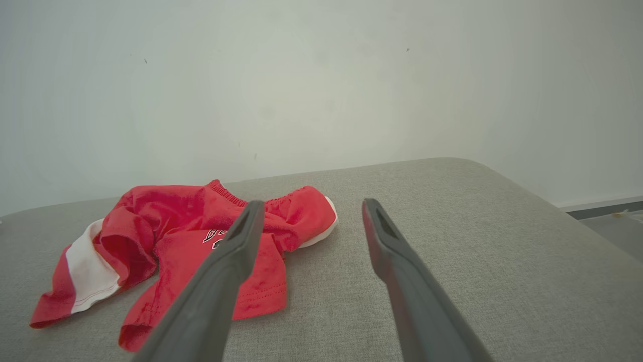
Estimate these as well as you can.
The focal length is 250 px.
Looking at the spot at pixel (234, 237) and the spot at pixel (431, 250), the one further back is the spot at pixel (431, 250).
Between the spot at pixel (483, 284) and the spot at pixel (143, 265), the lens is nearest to the spot at pixel (483, 284).
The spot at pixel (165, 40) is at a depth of 50.7 centimeters.
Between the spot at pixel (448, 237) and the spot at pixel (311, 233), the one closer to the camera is the spot at pixel (311, 233).
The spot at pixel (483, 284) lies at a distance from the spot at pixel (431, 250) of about 5.5 centimeters.
